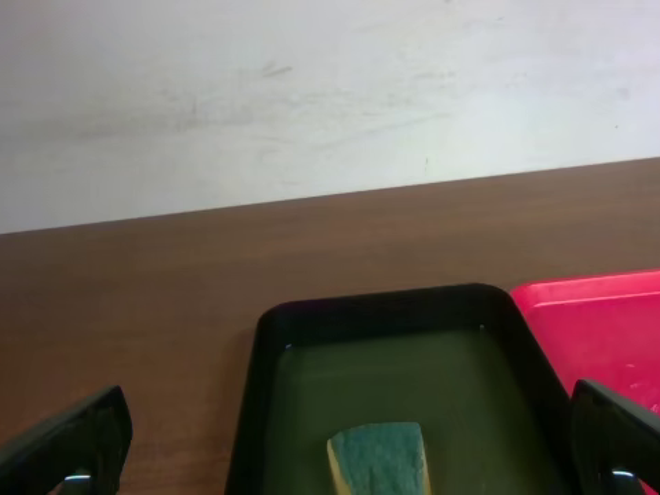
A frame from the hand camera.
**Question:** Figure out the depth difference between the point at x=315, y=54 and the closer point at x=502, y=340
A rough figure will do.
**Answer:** About 8 inches

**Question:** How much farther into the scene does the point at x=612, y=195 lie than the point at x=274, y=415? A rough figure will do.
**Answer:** About 9 inches

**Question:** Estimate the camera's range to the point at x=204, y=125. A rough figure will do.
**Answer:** About 22 inches

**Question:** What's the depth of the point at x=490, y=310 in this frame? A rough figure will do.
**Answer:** About 13 inches

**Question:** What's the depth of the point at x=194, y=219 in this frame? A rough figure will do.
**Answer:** About 24 inches

